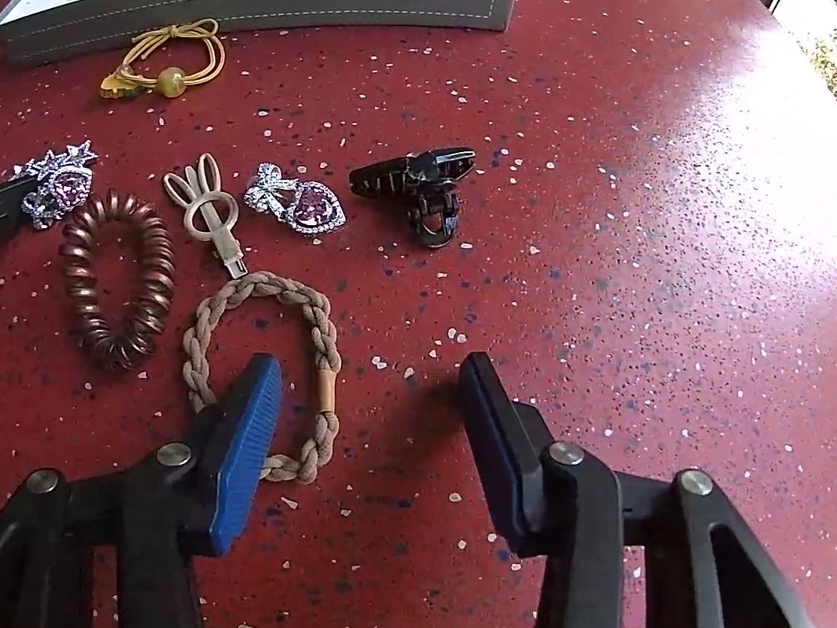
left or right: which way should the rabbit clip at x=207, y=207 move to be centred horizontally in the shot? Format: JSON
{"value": "right"}

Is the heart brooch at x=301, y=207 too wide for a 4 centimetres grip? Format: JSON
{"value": false}

